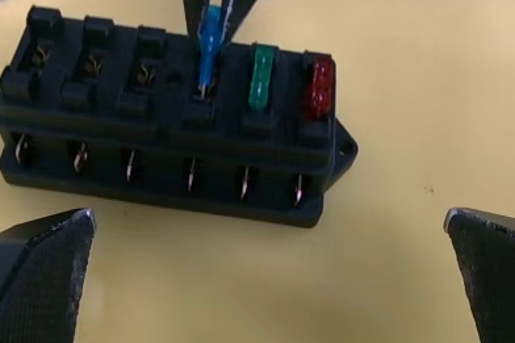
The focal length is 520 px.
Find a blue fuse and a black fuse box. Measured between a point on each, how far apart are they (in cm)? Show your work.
Blue fuse: pixel (208, 47), depth ≈ 12.6 cm
Black fuse box: pixel (171, 141), depth ≈ 13.3 cm
Gap in the image plane ≈ 2.4 cm
Depth gap = 13.3 − 12.6 = 0.7 cm
Total distance = √(gap in the image plane² + depth gap²) = √(2.4² + 0.7²) = 2.5 cm
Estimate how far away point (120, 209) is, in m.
0.15
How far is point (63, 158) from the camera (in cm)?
14.2
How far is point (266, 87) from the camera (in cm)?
13.0
